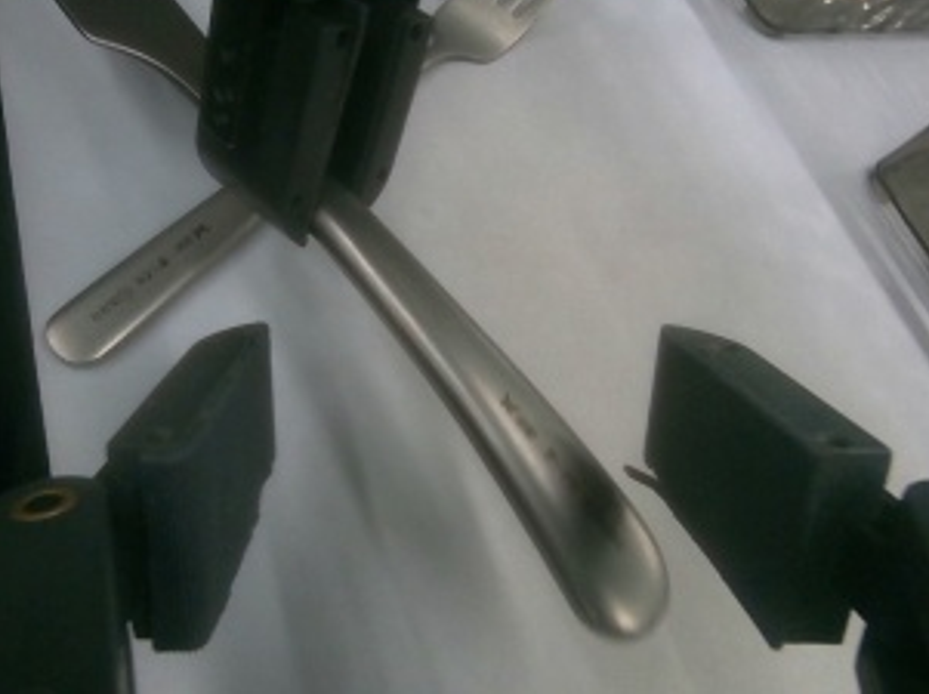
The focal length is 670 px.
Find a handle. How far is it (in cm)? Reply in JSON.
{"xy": [584, 525], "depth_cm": 8.3}
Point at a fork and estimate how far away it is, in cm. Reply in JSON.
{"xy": [489, 10], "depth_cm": 19.4}
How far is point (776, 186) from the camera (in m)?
0.21
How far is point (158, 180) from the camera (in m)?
0.14
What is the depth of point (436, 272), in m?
0.16
